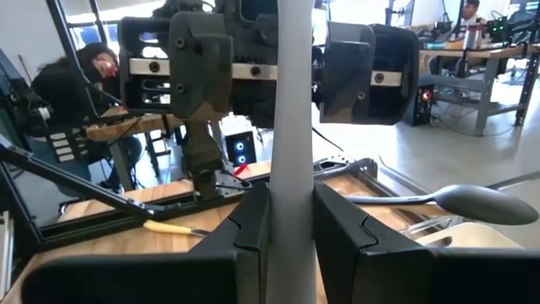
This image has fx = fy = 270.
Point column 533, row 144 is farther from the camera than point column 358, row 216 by eight feet.
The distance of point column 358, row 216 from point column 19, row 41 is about fifteen feet.
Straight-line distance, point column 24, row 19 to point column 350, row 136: thirteen feet.
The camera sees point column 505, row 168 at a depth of seven feet.
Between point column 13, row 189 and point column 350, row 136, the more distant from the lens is point column 350, row 136.
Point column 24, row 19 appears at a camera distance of eleven feet.
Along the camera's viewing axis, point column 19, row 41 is eleven feet out.
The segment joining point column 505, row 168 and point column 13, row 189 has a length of ten feet.
